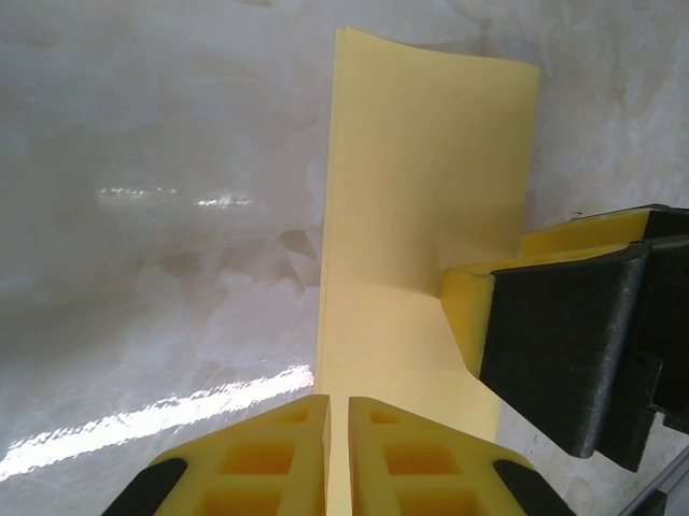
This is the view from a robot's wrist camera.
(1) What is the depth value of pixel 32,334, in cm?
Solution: Roughly 9.8 centimetres
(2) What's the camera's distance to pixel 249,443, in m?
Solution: Roughly 0.071 metres
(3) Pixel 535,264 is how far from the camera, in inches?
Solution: Roughly 4.5 inches
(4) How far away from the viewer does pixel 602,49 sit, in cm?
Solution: Roughly 22.6 centimetres
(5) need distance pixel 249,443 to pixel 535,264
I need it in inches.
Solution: Roughly 3.4 inches
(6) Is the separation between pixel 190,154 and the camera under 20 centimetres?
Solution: Yes
